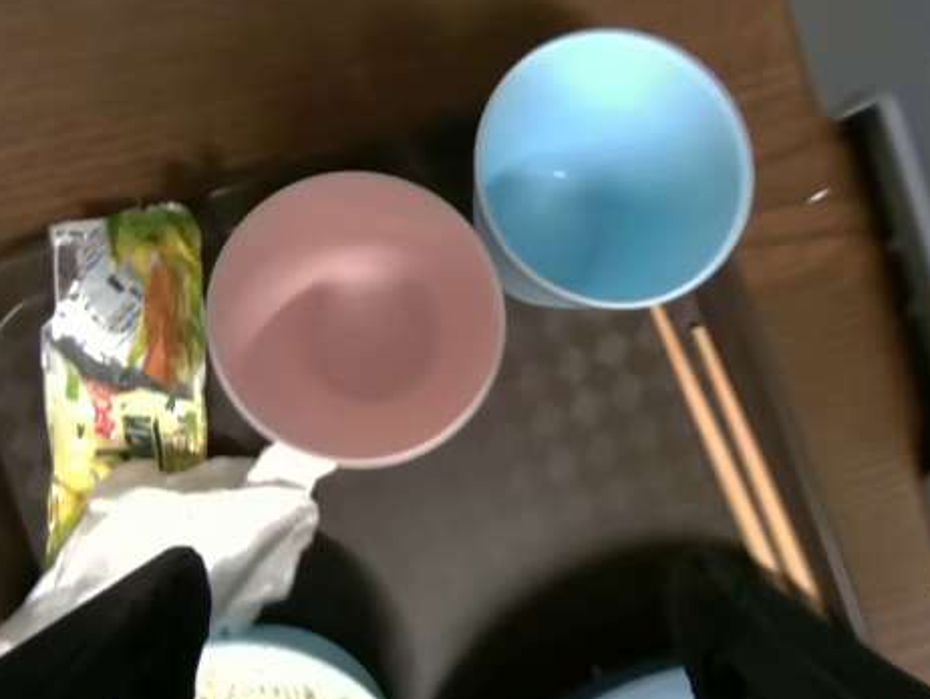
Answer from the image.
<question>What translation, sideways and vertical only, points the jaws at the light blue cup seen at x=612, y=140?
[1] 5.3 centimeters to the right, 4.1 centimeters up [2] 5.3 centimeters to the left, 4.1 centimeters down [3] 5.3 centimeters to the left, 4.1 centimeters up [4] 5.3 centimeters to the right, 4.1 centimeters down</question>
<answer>[1] 5.3 centimeters to the right, 4.1 centimeters up</answer>
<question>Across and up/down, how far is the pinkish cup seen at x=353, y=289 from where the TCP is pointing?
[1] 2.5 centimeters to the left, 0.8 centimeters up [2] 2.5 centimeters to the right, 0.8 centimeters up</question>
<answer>[1] 2.5 centimeters to the left, 0.8 centimeters up</answer>
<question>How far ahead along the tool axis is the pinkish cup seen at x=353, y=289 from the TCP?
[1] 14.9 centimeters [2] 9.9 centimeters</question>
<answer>[2] 9.9 centimeters</answer>
